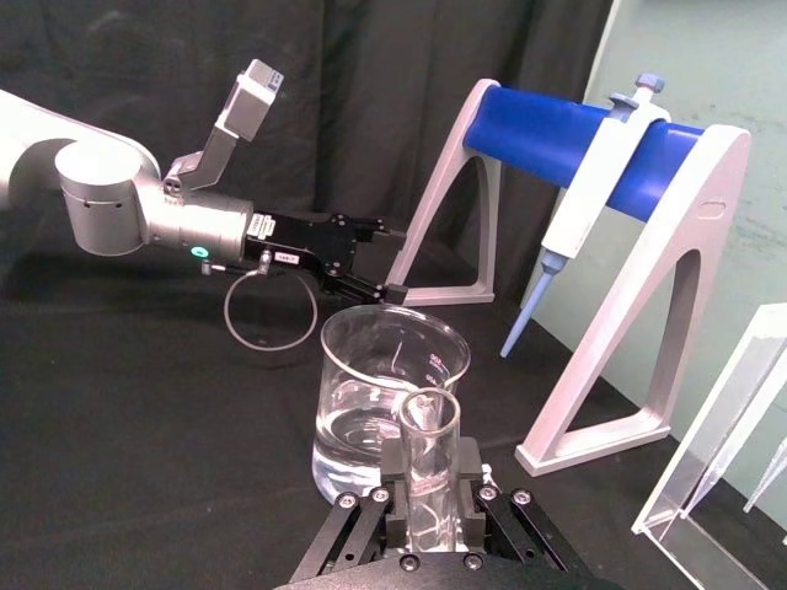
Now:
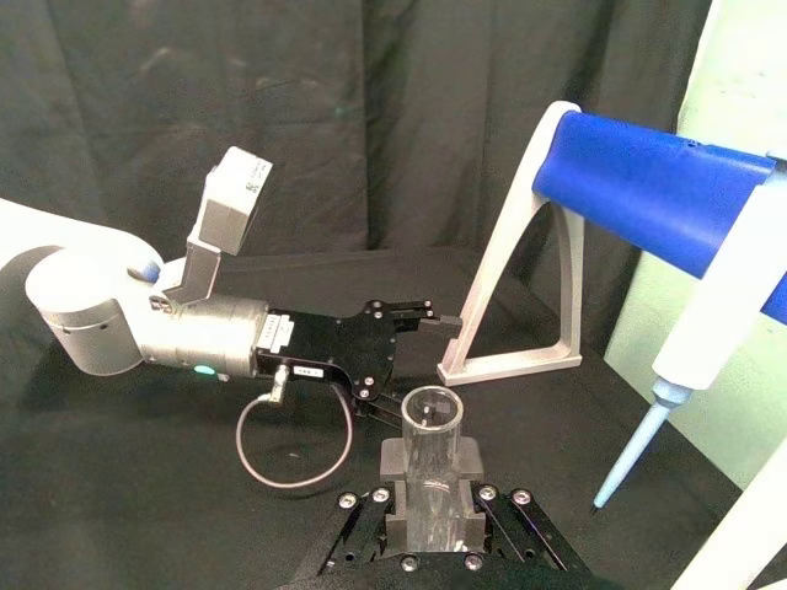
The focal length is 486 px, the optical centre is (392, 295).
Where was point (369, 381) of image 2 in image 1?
[336, 264]
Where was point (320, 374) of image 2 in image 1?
[296, 260]
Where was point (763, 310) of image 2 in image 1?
[608, 203]
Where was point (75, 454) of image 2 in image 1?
[65, 332]
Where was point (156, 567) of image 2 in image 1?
[154, 404]
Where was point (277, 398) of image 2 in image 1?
[264, 272]
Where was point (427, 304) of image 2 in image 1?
[379, 221]
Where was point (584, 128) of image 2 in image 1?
[503, 97]
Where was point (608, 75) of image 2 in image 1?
[523, 80]
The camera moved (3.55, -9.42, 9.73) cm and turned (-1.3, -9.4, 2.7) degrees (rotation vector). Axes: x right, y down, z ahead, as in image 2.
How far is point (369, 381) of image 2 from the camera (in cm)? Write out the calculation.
In image 1: (336, 264)
Lens distortion: small
Without the rotation = (336, 264) rotated by (1.3, 9.4, -2.7) degrees = (414, 254)
Disparity in y = 254 − 381 = -127 px
Pixels from centre = 254 − 295 = -41 px
Depth = (focal length × move down − pixels from centre × move ahead) ÷ disparity = (486 × (-9.42) − (-41) × 9.73) ÷ (-127) = (-4578.12 − (-398.93)) ÷ (-127) = -4179.19 ÷ (-127) = 32.9 cm
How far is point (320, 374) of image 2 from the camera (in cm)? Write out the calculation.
In image 1: (296, 260)
Lens distortion: small
Without the rotation = (296, 260) rotated by (1.3, 9.4, -2.7) degrees = (375, 252)
Disparity in y = 252 − 374 = -122 px
Pixels from centre = 252 − 295 = -43 px
Depth = (focal length × move down − pixels from centre × move ahead) ÷ disparity = (486 × (-9.42) − (-43) × 9.73) ÷ (-122) = (-4578.12 − (-418.39)) ÷ (-122) = -4159.73 ÷ (-122) = 34.1 cm
